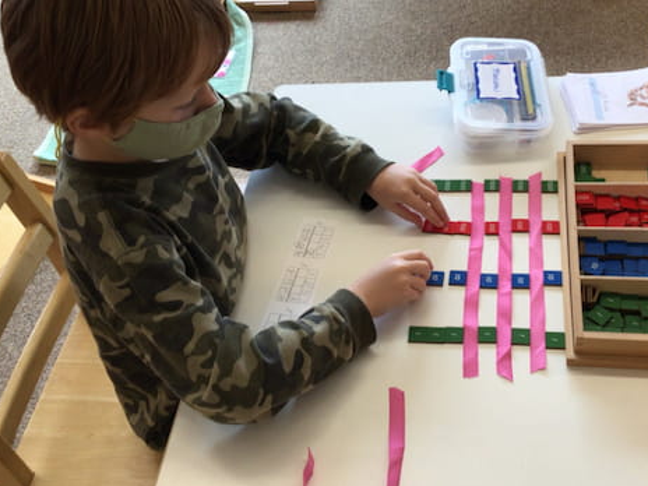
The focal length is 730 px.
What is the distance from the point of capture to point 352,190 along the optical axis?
94 cm

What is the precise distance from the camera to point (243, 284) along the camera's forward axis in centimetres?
89

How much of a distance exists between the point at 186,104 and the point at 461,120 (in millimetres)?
412

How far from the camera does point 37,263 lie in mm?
1044

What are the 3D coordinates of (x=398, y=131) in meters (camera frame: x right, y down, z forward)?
(0.11, -0.16, 1.04)

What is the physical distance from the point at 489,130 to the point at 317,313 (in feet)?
1.23

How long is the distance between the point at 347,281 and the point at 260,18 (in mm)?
1739

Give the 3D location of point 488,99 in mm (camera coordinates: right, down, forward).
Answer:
(234, -204, 1022)

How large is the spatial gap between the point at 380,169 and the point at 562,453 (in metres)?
0.41

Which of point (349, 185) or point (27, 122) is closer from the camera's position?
point (349, 185)

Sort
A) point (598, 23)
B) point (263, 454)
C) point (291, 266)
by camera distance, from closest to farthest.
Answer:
point (263, 454) < point (291, 266) < point (598, 23)

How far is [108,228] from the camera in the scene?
74 cm

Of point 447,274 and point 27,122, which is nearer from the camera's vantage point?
point 447,274

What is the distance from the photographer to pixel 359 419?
74 cm

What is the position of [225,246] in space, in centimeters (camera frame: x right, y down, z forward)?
(-11, 0, 86)

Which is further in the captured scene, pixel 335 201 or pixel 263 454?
pixel 335 201

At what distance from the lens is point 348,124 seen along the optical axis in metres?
1.07

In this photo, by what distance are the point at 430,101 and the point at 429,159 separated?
0.13 metres

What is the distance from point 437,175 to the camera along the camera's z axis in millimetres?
975

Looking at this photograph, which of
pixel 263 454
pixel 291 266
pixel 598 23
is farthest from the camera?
pixel 598 23

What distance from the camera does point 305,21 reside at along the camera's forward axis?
2.36m

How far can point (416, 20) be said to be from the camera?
88.5 inches

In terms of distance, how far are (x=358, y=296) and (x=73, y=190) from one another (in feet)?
1.02
